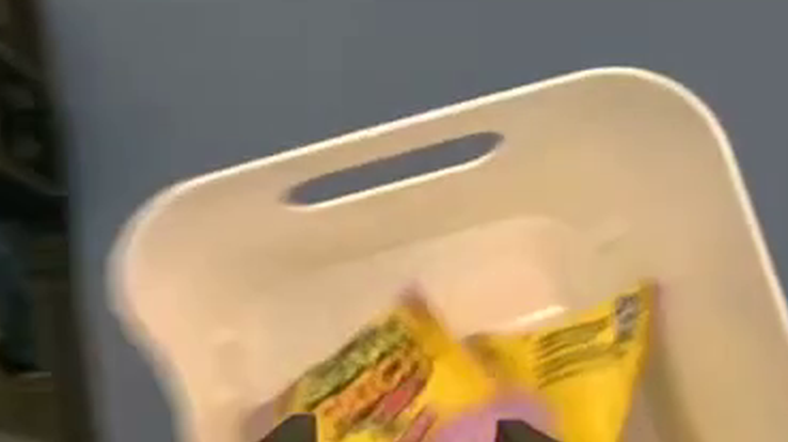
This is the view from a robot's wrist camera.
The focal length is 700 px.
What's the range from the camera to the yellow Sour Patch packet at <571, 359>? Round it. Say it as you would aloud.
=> eighteen centimetres
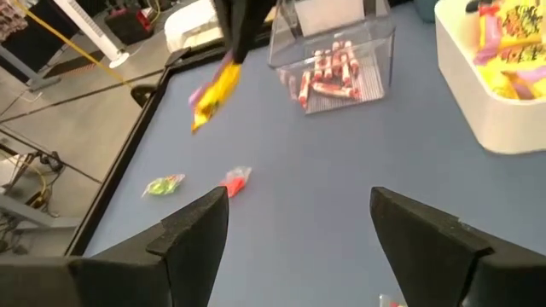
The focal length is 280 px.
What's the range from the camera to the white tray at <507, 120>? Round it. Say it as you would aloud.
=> twenty-four centimetres
